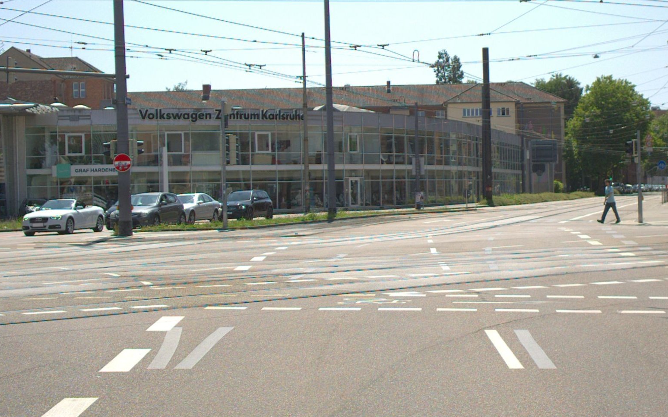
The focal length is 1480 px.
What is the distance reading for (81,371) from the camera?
12330 millimetres

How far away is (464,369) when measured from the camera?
40.6ft

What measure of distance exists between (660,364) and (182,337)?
4.68m

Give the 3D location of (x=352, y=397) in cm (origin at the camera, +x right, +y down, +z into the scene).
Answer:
(14, 137, 1080)

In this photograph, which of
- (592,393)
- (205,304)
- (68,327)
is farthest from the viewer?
(205,304)

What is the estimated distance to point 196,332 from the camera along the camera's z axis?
14.8m

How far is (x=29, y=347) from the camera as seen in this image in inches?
545

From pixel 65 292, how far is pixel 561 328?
814 centimetres

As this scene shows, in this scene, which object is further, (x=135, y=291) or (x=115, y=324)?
(x=135, y=291)

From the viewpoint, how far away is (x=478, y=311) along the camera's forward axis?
1706 cm

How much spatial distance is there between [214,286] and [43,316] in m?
4.67

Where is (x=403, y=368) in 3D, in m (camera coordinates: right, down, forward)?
(0.59, 1.34, 12.45)

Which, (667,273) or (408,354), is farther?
(667,273)

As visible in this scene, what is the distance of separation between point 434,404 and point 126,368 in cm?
312

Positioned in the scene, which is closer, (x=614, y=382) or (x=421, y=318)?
(x=614, y=382)

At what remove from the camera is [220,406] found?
34.6 feet

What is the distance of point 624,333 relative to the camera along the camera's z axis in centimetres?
1482

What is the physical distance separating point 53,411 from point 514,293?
977 centimetres

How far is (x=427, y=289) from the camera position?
19.9 metres

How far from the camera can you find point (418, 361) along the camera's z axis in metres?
12.9

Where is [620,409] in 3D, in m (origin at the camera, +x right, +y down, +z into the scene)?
(2.00, 1.40, 10.28)

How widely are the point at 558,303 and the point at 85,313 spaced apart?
5687mm

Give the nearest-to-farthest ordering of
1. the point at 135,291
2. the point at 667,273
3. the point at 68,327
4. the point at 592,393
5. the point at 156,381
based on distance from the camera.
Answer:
1. the point at 592,393
2. the point at 156,381
3. the point at 68,327
4. the point at 135,291
5. the point at 667,273
